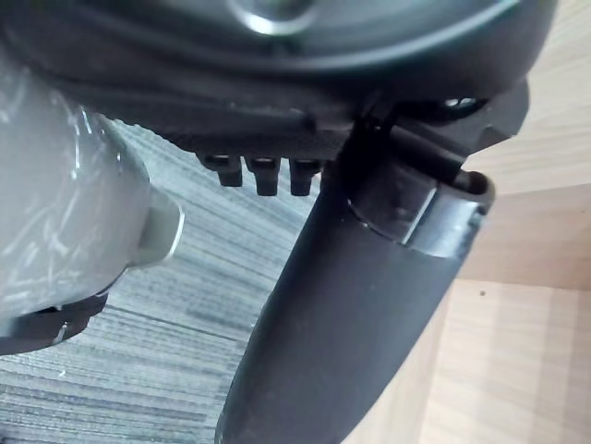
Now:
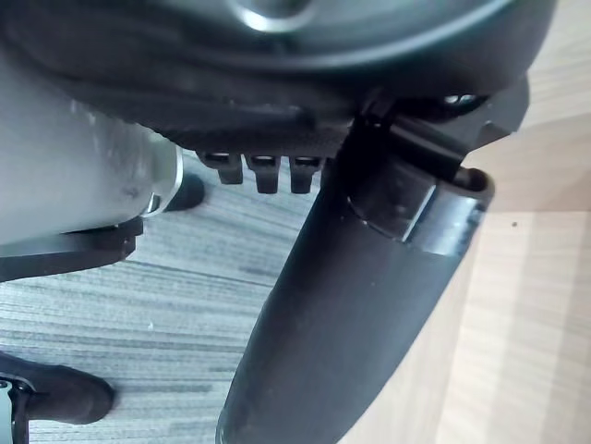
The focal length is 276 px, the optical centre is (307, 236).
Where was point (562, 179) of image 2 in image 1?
[531, 253]
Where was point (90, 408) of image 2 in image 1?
out of view
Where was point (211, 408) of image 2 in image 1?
out of view
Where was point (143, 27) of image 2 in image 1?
on the gripper
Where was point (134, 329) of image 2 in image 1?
[40, 376]
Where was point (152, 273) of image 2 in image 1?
hidden
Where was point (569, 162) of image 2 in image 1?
[539, 237]
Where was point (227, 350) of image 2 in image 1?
[155, 412]
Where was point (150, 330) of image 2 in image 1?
[59, 380]
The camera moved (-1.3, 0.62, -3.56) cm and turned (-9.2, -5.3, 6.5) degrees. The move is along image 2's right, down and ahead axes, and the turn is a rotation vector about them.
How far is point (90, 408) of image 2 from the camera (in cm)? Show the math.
Same point in image 1: out of view, so can't triangulate
Estimated depth: about 39.2 cm
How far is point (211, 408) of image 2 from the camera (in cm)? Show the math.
Same point in image 1: out of view, so can't triangulate
Estimated depth: about 49.9 cm
